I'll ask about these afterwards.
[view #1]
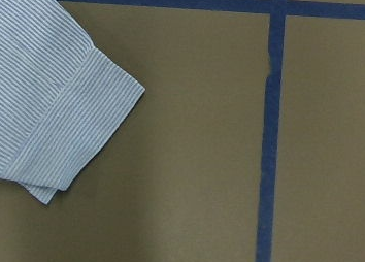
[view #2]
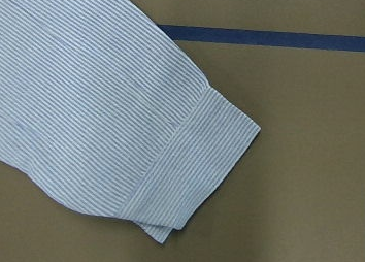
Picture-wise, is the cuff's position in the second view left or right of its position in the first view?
right
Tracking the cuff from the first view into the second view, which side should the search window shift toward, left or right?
right
